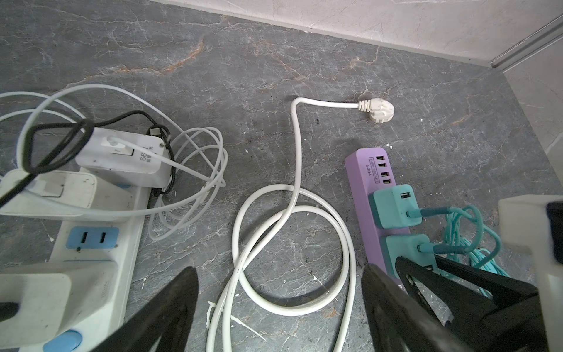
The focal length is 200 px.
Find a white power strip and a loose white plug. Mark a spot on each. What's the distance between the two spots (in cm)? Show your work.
White power strip: pixel (101, 243), depth ≈ 16.3 cm
Loose white plug: pixel (379, 110), depth ≈ 30.2 cm
Gap across the image ≈ 33.1 cm
Depth gap = 30.2 - 16.3 = 13.9 cm
Straight-line distance = sqrt(gap across the image^2 + depth gap^2) = sqrt(33.1^2 + 13.9^2) = 35.9 cm
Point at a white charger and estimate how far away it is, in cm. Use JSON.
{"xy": [127, 162], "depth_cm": 14.2}
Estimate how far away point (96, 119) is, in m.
0.216
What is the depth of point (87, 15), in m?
0.249
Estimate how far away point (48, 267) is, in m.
0.116
